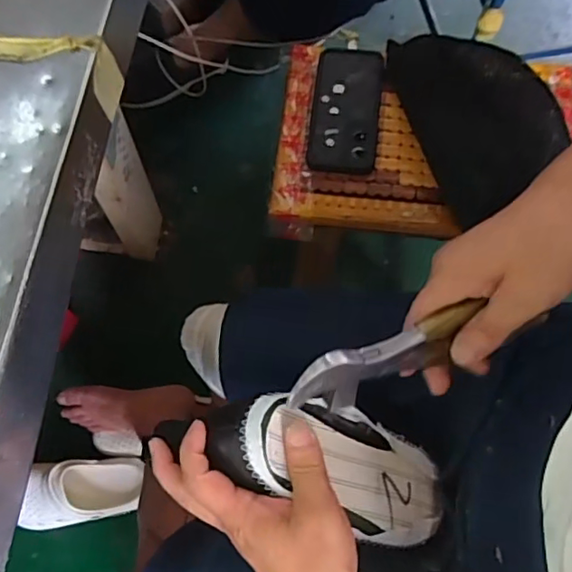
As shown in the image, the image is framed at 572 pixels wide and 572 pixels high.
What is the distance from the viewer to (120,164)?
863mm

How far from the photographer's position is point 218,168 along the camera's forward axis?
1.251 meters

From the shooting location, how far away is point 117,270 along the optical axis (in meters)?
1.122

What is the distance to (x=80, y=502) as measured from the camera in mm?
919

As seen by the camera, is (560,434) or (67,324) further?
(67,324)

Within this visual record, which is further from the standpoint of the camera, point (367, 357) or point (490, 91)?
point (490, 91)

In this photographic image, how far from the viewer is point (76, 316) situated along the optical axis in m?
1.085

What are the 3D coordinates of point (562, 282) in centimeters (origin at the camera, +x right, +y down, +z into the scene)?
(16.1, 0.0, 34.5)

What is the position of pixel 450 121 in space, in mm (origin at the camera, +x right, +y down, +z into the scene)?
(190, -189, 701)

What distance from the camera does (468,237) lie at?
0.370 m

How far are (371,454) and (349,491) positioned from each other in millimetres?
37

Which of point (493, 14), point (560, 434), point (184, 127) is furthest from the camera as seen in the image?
point (184, 127)

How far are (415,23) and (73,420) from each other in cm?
118.6

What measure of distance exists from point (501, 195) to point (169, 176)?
77.5cm

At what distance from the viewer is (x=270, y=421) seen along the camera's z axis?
0.358 meters

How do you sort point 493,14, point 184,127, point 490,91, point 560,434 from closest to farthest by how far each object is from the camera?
point 560,434, point 490,91, point 493,14, point 184,127

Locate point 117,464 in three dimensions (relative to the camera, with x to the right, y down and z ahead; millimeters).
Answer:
(-302, 320, 958)

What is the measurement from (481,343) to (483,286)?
0.035 metres

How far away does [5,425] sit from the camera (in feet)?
1.156

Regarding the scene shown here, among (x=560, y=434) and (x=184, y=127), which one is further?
(x=184, y=127)

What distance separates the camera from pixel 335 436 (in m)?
0.393

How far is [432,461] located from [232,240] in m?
0.816

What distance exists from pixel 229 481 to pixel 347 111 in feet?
1.644
